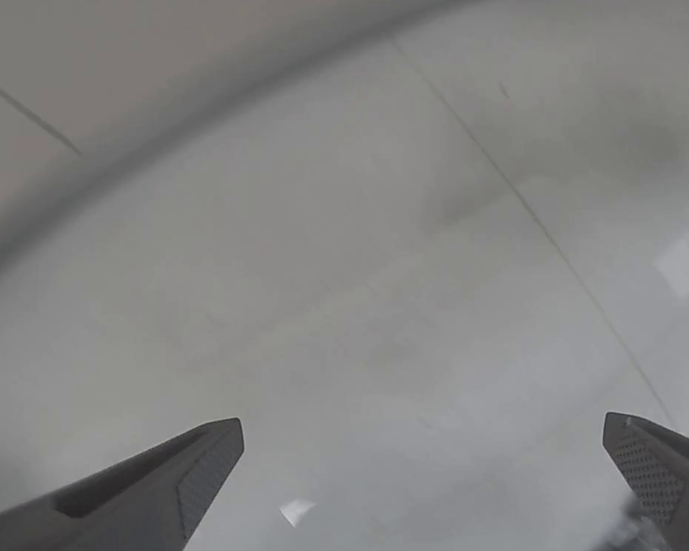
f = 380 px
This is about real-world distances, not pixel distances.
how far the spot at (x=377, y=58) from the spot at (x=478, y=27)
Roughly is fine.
about 13cm
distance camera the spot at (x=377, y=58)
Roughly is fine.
about 39cm
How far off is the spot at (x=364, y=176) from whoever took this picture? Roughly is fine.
about 36cm
